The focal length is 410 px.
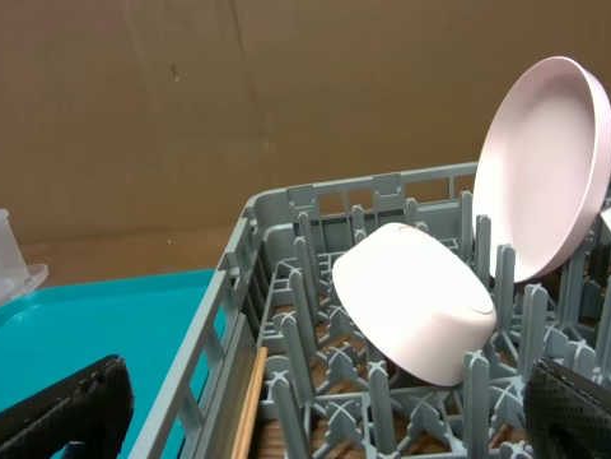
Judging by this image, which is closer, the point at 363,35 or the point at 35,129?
the point at 363,35

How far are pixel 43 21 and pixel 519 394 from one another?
0.70 m

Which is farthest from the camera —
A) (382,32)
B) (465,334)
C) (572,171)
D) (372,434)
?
(382,32)

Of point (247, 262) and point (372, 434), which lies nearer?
point (372, 434)

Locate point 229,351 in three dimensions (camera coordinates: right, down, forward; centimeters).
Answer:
(-5.4, 8.7, 29.8)

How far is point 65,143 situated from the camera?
2.103 ft

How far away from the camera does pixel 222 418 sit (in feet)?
0.85

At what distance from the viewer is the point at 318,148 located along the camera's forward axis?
0.59 metres

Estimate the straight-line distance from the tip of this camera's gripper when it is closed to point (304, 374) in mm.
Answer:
207

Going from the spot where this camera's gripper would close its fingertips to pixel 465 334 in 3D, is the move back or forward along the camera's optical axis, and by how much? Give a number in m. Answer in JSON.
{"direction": "forward", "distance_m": 0.146}

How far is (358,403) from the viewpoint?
0.927ft

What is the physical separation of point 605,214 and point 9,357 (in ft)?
1.78

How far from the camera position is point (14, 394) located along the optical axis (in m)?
0.38

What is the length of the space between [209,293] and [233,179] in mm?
359

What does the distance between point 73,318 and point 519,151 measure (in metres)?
0.51

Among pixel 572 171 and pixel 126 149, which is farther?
pixel 126 149

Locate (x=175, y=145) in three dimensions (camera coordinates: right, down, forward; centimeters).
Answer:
(-19.1, -12.3, 61.8)

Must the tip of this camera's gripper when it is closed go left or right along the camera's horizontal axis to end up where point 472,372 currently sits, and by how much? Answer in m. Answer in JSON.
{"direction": "right", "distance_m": 0.081}

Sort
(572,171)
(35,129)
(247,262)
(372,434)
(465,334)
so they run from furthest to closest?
1. (35,129)
2. (247,262)
3. (572,171)
4. (372,434)
5. (465,334)

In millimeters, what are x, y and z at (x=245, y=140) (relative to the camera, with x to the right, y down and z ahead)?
(-86, -128, 601)

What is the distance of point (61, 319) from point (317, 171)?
371 mm

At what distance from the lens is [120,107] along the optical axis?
23.79 inches

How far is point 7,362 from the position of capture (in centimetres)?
42.3

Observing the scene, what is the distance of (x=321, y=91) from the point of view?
0.56 metres

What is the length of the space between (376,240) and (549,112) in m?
0.20

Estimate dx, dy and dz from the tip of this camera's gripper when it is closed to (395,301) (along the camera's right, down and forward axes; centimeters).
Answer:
(4.9, 0.8, 14.8)

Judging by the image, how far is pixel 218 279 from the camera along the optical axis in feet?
1.01
